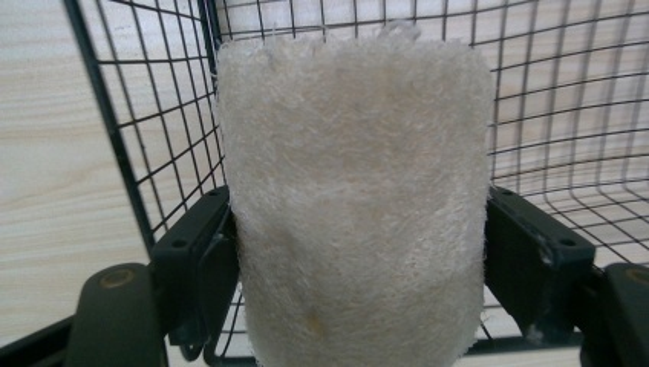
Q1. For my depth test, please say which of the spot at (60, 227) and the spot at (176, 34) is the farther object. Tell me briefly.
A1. The spot at (60, 227) is the more distant one.

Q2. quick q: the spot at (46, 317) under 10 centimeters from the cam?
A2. no

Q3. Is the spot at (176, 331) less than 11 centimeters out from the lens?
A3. yes

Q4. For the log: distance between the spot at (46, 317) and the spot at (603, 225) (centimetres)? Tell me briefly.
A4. 32 centimeters

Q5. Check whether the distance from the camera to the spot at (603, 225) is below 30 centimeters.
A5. yes

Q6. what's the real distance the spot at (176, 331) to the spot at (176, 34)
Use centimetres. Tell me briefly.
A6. Looks like 12 centimeters.

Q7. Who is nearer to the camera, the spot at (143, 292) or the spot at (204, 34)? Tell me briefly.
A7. The spot at (143, 292), it seems.

